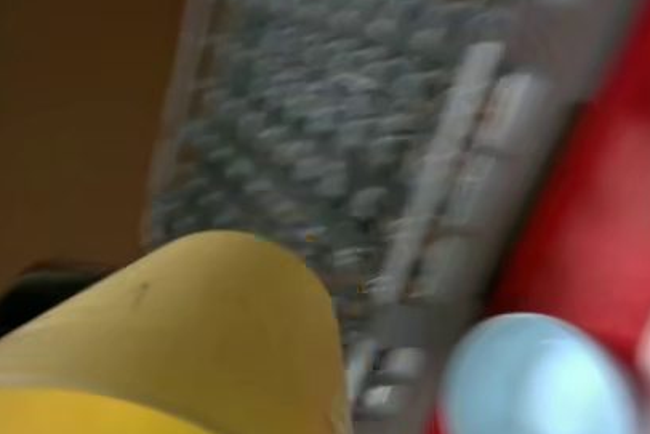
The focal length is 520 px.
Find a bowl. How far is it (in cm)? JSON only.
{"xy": [537, 404], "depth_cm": 34.4}
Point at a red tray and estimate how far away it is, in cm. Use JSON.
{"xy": [586, 274], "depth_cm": 32.3}
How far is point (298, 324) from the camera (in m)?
0.099
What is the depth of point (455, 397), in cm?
34.5
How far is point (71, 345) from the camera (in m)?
0.069
